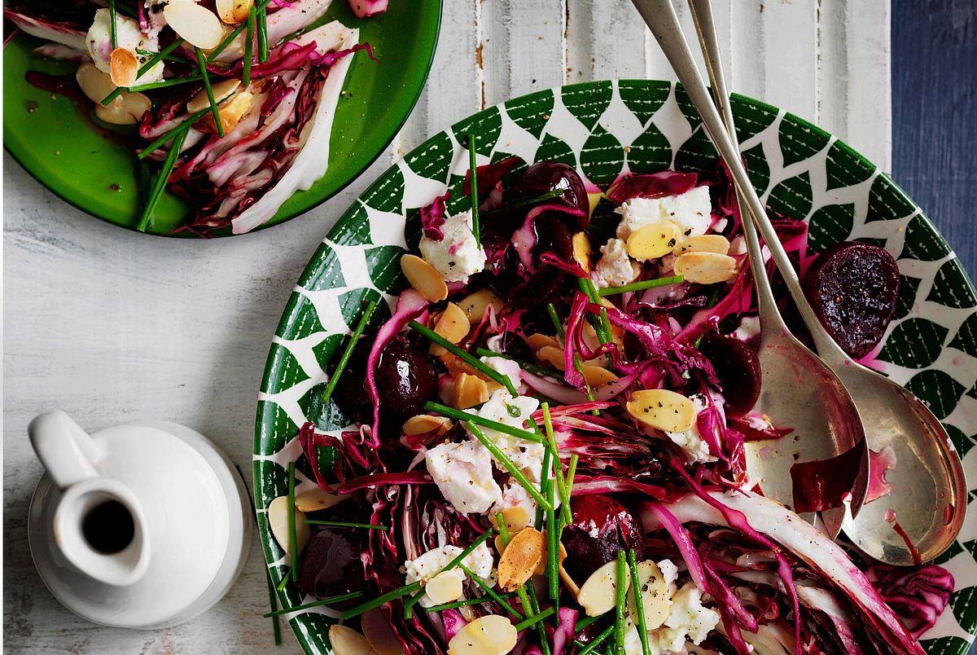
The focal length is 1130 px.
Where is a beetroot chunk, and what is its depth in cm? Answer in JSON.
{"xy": [854, 293], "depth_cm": 42.5}
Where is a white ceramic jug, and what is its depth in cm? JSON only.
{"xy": [135, 520], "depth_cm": 37.5}
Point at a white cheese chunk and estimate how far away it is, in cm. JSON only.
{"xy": [666, 210], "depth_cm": 42.0}
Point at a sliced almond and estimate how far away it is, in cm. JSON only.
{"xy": [663, 410], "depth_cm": 41.2}
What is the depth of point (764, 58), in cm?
46.1
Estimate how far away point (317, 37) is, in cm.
43.1
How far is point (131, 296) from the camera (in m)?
0.449
